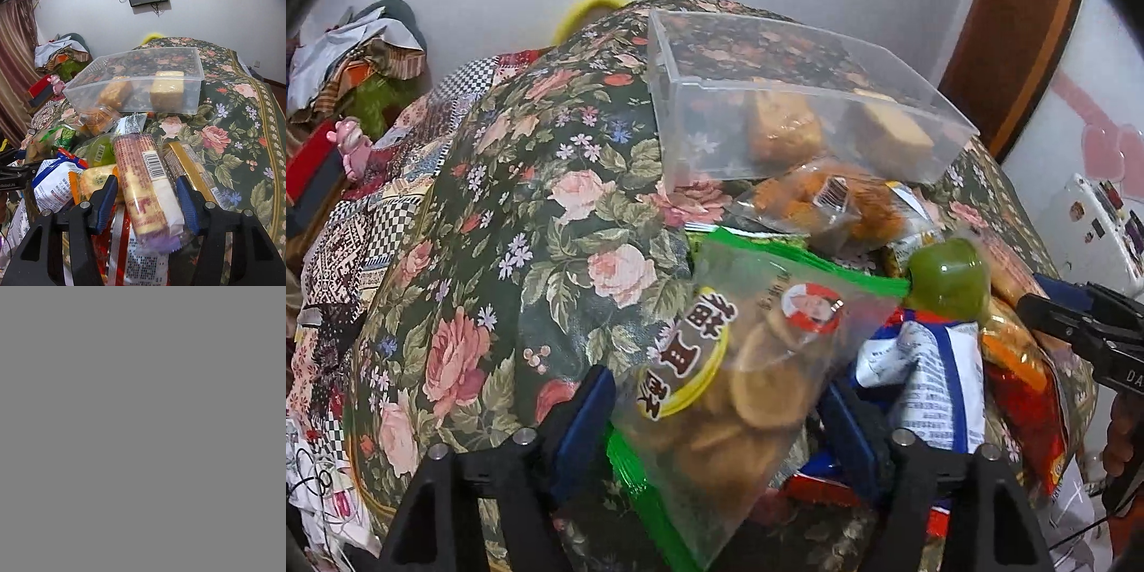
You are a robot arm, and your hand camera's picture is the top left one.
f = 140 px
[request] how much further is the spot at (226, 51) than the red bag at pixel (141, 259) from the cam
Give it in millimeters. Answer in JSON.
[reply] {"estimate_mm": 373}
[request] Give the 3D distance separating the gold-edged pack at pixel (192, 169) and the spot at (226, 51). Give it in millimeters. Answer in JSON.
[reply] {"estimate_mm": 673}
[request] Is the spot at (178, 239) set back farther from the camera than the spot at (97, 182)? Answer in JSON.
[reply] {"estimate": false}
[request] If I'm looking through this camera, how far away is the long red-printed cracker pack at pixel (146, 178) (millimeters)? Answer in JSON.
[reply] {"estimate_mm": 111}
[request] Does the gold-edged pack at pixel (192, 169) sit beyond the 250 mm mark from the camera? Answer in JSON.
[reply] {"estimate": false}
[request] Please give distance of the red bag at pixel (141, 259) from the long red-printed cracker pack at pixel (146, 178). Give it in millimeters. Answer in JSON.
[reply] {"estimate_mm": 72}
